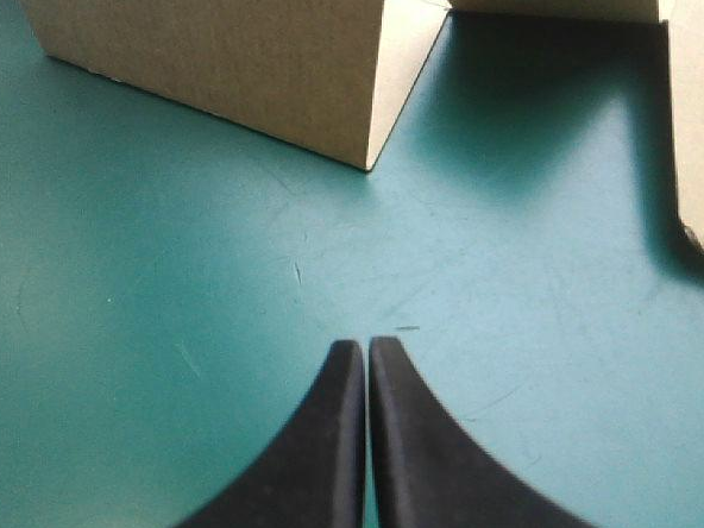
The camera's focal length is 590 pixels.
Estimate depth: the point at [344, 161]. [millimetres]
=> Around 268 mm.
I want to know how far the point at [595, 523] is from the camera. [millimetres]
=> Around 210 mm.
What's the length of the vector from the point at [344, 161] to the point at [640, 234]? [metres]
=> Around 0.131 m.
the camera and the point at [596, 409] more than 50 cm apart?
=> No.
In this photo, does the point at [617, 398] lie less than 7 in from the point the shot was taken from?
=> No.
